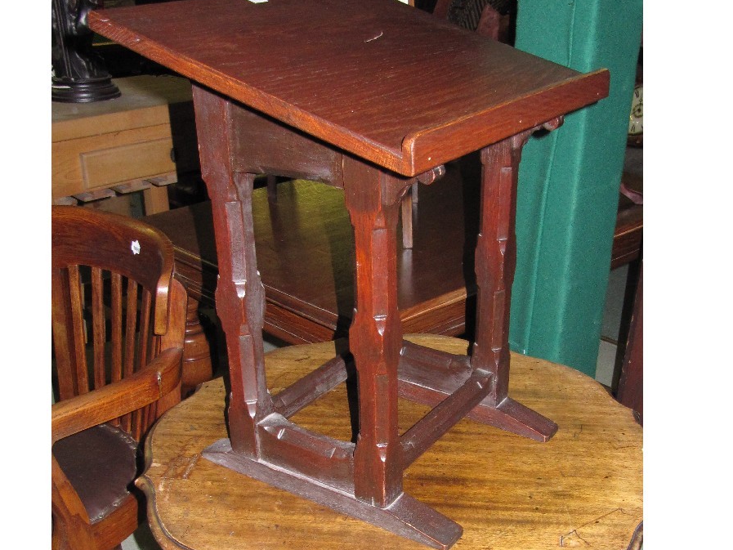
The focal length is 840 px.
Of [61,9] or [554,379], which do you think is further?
[61,9]

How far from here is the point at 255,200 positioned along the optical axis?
2.84 metres

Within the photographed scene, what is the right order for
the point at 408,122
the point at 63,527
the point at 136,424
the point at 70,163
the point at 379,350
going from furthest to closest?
the point at 70,163 > the point at 136,424 > the point at 63,527 > the point at 379,350 > the point at 408,122

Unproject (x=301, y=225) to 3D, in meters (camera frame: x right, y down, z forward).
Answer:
(-0.20, -0.15, 2.54)

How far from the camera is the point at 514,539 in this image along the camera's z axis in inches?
46.0

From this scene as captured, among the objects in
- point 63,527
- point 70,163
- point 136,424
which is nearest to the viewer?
point 63,527

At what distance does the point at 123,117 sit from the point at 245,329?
2.02 metres

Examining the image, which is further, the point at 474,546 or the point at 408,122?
the point at 474,546

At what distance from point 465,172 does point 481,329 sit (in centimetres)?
168

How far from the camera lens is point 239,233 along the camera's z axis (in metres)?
1.20

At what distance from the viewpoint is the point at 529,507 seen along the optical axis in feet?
4.04

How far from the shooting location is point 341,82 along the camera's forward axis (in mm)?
995

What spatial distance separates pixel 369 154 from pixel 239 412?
0.57 metres

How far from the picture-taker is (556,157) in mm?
1855

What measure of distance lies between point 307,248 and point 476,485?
118 centimetres

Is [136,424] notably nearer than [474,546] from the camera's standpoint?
No

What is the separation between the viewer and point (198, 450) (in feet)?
4.55

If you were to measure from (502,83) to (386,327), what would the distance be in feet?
1.12

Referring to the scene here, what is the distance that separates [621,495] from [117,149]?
2338mm

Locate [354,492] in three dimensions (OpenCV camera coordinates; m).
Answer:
(-0.02, 0.31, 1.21)

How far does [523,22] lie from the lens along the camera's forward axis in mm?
1763

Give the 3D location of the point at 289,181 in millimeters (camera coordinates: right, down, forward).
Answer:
(-285, -349, 3126)

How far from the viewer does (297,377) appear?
160cm
